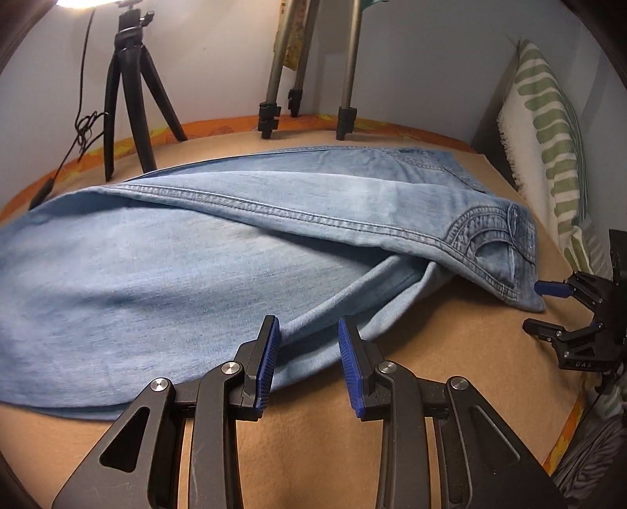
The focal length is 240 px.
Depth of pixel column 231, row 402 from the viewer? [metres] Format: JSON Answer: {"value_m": 0.064}
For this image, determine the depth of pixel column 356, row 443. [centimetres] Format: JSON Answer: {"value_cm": 10.1}
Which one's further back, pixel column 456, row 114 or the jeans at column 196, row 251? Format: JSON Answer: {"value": "pixel column 456, row 114"}
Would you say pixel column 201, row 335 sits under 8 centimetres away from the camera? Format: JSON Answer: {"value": false}
